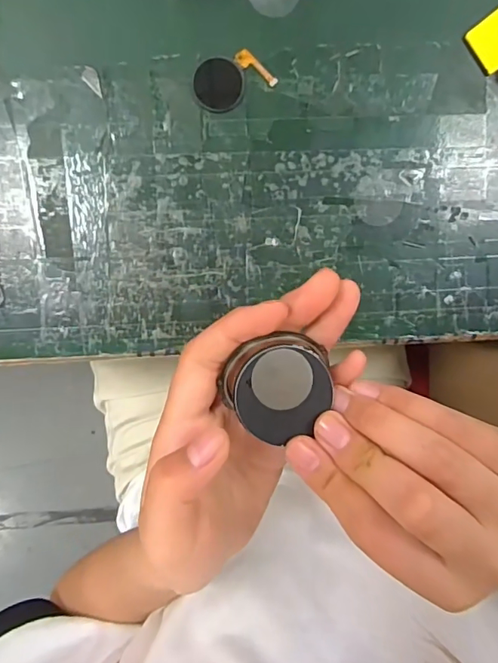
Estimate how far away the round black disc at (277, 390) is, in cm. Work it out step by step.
Endpoints: (233, 396), (333, 396)
Actual size ≈ 4.0 cm
Apparent size = 333 - 233 = 100 px
Focal length ≈ 490 px
Depth = focal length · actual size / apparent size = 490 · 4.0 / 100 = 19.6 cm
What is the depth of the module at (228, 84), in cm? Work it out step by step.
Endpoints: (195, 97), (260, 62)
Actual size ≈ 5.9 cm
Apparent size = √((260 - 195)² + (97 - 62)²) = 74 px
Depth = focal length · actual size / apparent size = 490 · 5.9 / 74 = 39.1 cm
